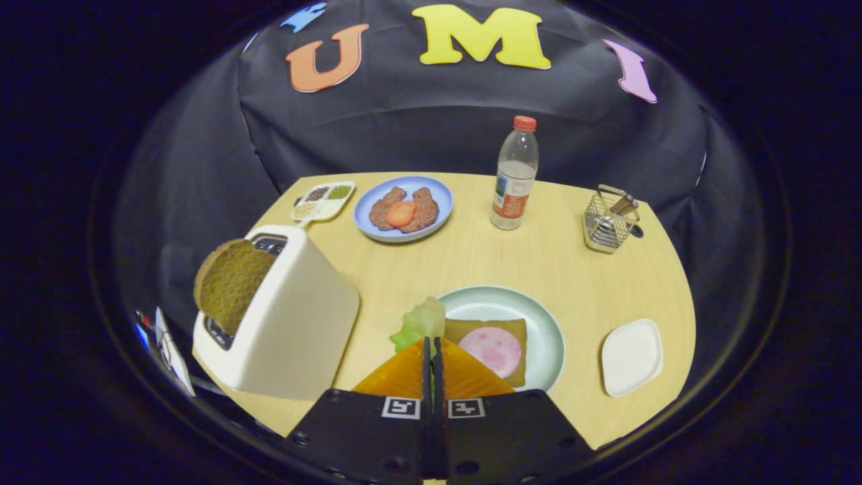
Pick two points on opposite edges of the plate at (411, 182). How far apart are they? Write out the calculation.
Actual span ≈ 21.0 cm
Edge pixels: (355, 221), (453, 197)
Span in pixels = √((453 − 355)² + (221 − 197)²) = 101 px
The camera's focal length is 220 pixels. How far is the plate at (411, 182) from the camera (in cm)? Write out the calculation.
Depth = focal length × actual span ÷ span in pixels = 220 × 21.0 ÷ 101 = 45.7 cm
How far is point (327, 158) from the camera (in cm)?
65.8
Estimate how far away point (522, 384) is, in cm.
19.3
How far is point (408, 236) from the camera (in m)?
0.366
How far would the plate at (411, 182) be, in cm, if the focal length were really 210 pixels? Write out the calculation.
Depth = focal length × actual span ÷ span in pixels = 210 × 21.0 ÷ 101 = 43.7 cm
